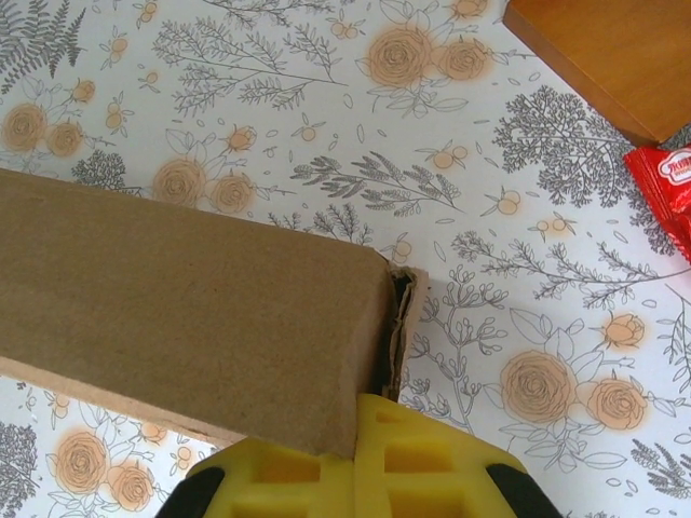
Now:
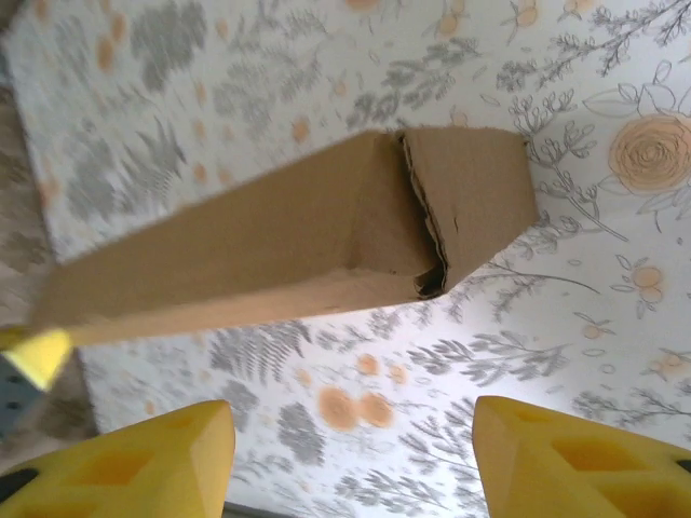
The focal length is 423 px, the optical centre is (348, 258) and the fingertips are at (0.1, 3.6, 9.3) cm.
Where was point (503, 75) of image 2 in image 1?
[463, 239]
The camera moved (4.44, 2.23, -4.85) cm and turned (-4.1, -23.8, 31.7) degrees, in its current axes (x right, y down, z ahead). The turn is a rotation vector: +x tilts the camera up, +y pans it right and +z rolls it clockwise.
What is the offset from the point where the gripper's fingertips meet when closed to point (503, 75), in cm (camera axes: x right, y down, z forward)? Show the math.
In image 1: (463, 239)
Lens distortion: small
Without the rotation = (463, 239) rotated by (4.1, 23.8, -31.7) degrees = (636, 75)
Parallax in x = 636 - 503 = 133 px
Pixels from centre = 636 - 348 = 288 px
Depth = (focal length · move right - pixels from centre · move ahead) / parallax = (423 · 4.44 - 288 · (-4.85)) / 133 = (1878.12 - (-1396.8)) / 133 = 3274.92 / 133 = 24.6 cm
Right of the camera ≈ 9.2 cm
Down from the camera ≈ -10.8 cm
From the fingertips = (right, down, depth) - fingertips = (9.2, -10.8, 24.6) - (0.1, 3.6, 9.3) = (9.1, -14.4, 15.3) cm
Between the fingers? no
